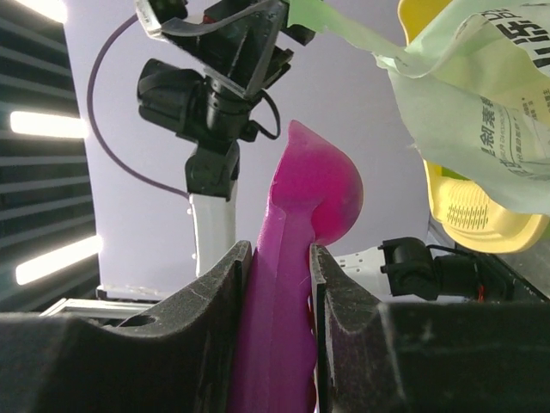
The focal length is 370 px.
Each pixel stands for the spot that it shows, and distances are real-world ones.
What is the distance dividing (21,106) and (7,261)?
0.961 metres

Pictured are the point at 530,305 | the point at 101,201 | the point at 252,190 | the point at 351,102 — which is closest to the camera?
the point at 530,305

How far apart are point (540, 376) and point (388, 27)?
0.860 m

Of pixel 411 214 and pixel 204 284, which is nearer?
pixel 204 284

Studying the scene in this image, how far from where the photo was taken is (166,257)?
1.006m

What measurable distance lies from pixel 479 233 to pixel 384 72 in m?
0.524

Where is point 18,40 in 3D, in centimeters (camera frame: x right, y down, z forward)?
(-152.8, -99.3, 229.9)

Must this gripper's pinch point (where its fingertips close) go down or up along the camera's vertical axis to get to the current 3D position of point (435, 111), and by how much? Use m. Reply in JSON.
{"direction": "up", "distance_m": 0.071}

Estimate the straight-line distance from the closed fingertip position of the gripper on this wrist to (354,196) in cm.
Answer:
5.6

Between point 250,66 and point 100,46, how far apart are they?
27.95 inches

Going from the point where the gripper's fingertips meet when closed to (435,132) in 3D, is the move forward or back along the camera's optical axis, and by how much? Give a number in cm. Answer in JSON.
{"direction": "forward", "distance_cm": 4.9}

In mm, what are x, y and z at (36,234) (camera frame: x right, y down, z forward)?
(-1568, 184, 2543)

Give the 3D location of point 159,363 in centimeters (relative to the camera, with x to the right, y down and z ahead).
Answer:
(-1.6, 2.2, 5.3)

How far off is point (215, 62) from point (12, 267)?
2.668 m

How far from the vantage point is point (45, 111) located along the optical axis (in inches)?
98.48

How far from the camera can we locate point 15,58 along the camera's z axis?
2295 mm

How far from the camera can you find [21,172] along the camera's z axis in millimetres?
2395

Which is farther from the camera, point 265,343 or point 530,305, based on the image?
point 265,343

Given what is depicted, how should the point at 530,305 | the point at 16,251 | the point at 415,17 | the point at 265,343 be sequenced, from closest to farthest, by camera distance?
the point at 530,305 < the point at 265,343 < the point at 415,17 < the point at 16,251

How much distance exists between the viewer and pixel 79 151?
2772mm

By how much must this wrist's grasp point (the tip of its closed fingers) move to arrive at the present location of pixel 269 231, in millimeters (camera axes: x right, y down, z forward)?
(-6, -8, 3)

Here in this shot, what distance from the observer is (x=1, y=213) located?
7.600ft

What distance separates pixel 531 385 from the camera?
0.029 meters

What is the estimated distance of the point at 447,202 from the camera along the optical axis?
0.477 meters

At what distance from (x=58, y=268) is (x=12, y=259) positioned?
0.339 m

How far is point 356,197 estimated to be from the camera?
0.186 meters

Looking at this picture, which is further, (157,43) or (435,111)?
(157,43)
